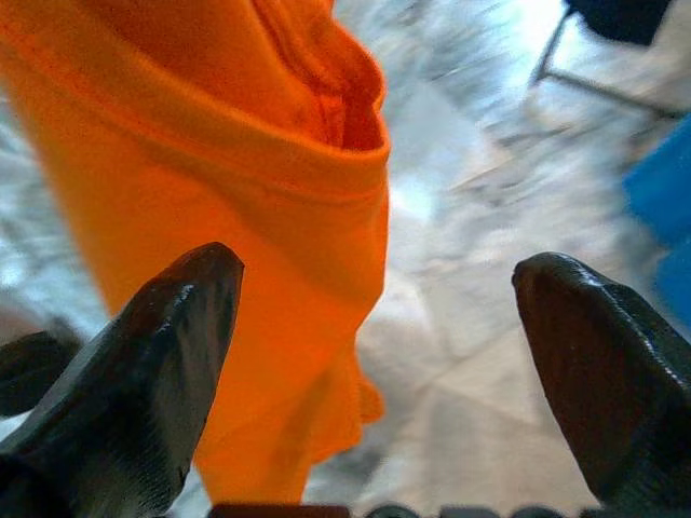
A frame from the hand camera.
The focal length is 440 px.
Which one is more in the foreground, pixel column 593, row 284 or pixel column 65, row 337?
Pixel column 593, row 284, it seems.
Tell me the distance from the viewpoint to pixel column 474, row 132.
Around 93.2 cm.
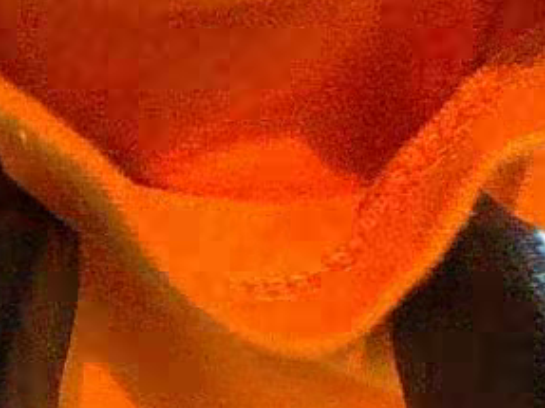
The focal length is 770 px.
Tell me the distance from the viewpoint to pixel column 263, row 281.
Around 7.1 cm.
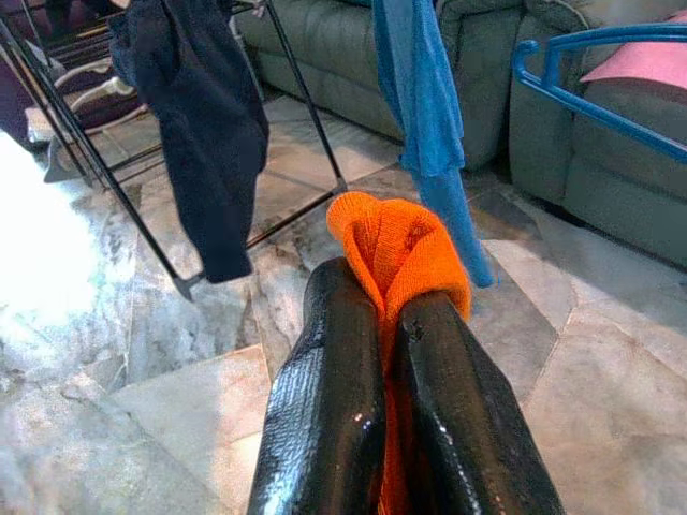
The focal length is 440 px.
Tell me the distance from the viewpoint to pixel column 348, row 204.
Around 8.6 cm.
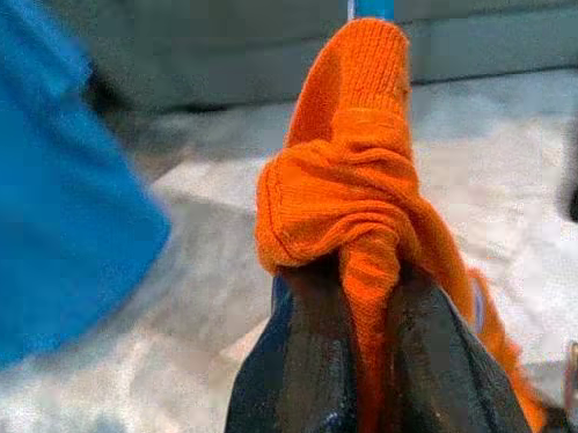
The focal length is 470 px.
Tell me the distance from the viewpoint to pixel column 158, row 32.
Around 90.7 cm.
